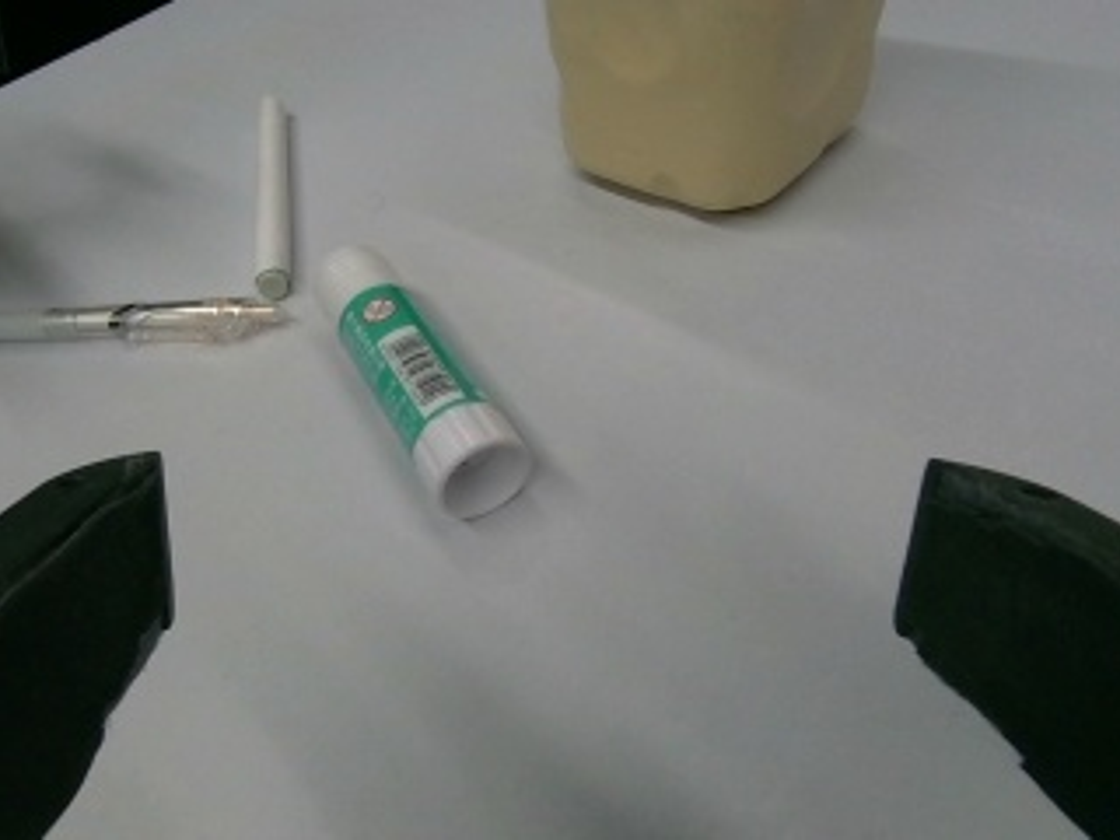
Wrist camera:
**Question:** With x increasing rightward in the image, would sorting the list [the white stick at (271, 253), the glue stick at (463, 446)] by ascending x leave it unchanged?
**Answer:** yes

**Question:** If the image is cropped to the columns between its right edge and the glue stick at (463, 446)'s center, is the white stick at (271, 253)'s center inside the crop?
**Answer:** no

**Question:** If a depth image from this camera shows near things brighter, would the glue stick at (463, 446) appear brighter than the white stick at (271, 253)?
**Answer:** yes

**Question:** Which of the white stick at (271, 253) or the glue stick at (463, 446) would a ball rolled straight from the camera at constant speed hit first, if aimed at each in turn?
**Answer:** the glue stick

